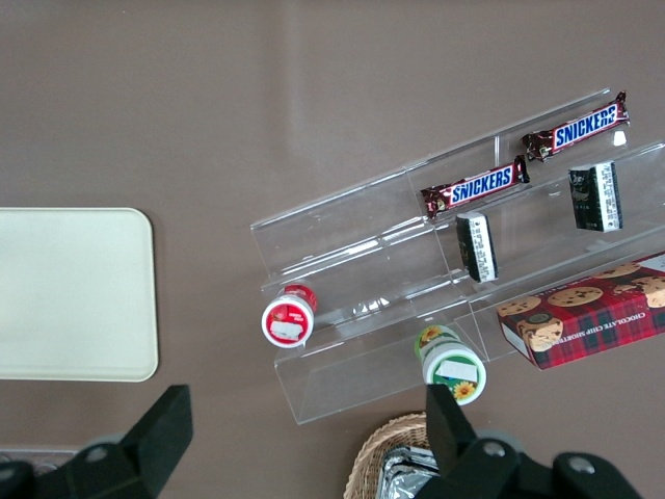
Q: distance between the spot at (216, 158) and the spot at (541, 301)?
A: 63.6 cm
B: 29.9 cm
C: 92.9 cm
D: 43.6 cm
D: 43.6 cm
which of the spot at (304, 109) and the spot at (541, 301) does the camera see from farther away
A: the spot at (304, 109)
B: the spot at (541, 301)
A: the spot at (304, 109)
Report the point-to-point distance between the spot at (178, 231) and the spot at (304, 109).
A: 11.4 cm
B: 24.3 cm
C: 110.8 cm
D: 51.9 cm
B: 24.3 cm
What's the spatial distance between the spot at (335, 318) and the spot at (96, 197)?
A: 37.5 cm
B: 25.5 cm
A: 37.5 cm
What's the camera's distance to the spot at (269, 255)?
A: 13.4 cm
B: 57.6 cm
C: 6.4 cm
D: 27.7 cm
B: 57.6 cm
